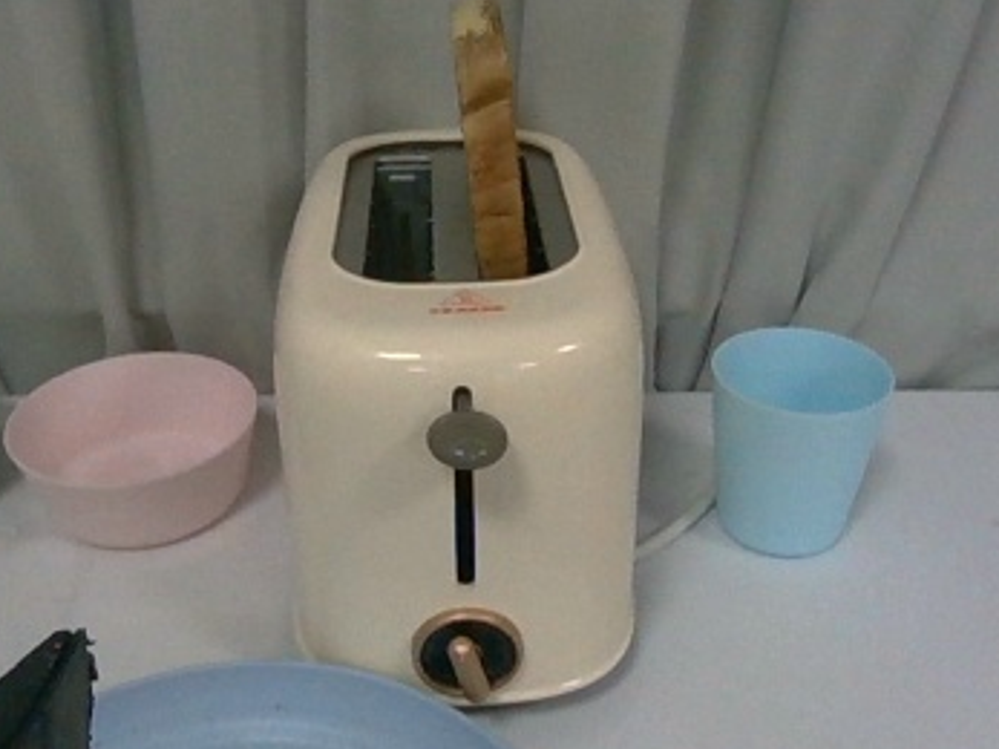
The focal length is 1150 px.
[request] Please work out how wide the toaster is. I need it in inches. A rough figure will do.
[reply] 5 inches.
[request] How far does the toaster lie from the point of view of this shot (inches)? A rough figure will do.
[reply] 14 inches.
